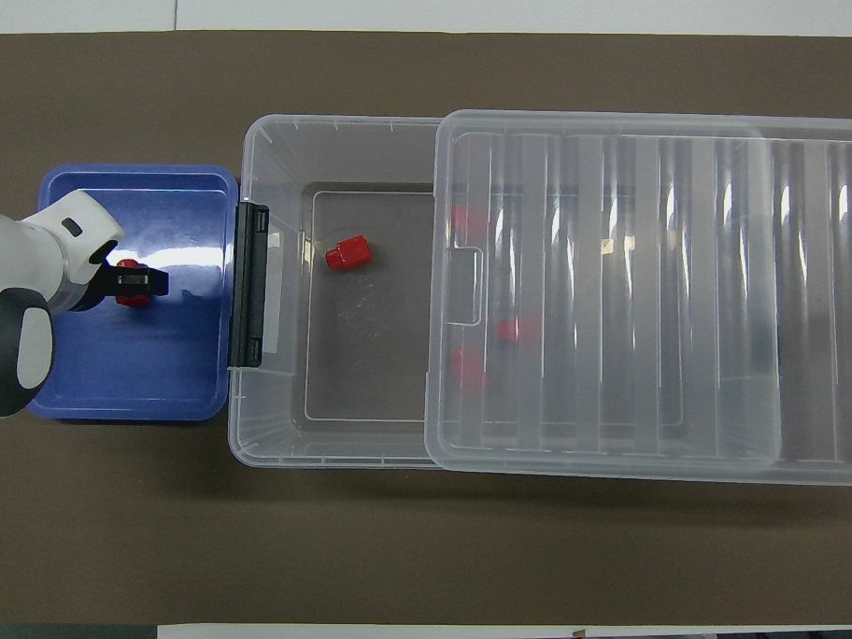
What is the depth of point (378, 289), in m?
0.856
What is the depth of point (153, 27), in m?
0.905
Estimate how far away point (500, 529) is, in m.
0.819
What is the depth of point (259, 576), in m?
0.818
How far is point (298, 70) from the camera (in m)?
0.892
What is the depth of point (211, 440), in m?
0.838
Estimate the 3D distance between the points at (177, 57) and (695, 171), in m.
0.702
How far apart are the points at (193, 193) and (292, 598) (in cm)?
54.8
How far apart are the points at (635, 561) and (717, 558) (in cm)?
10.4
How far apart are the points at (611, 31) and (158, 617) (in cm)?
98.7
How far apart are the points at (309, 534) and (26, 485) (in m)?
0.370
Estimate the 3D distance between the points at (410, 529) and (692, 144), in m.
0.573
